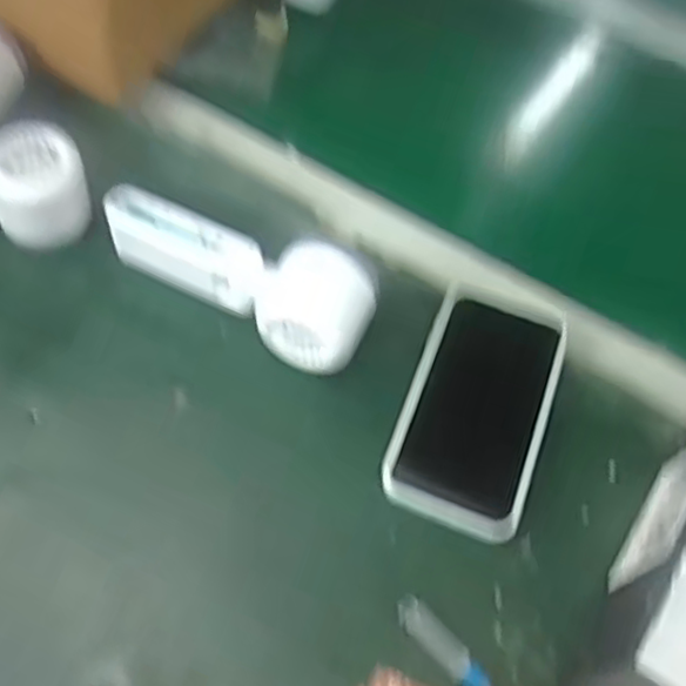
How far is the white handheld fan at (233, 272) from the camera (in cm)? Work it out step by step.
Edge pixels: (104, 201), (366, 332)
Real size across the view ≈ 17.6 cm
Size in pixels = sqrt((366 - 104)^2 + (332 - 201)^2) = 293 px
Focal length ≈ 790 px
Distance from the camera = focal length * real size / size in pixels = 790 * 17.6 / 293 = 47.5 cm
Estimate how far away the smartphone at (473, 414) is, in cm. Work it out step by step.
Edge pixels: (512, 304), (435, 522)
Real size across the view ≈ 13.3 cm
Size in pixels = sqrt((512 - 435)^2 + (522 - 304)^2) = 231 px
Distance from the camera = focal length * real size / size in pixels = 790 * 13.3 / 231 = 45.5 cm
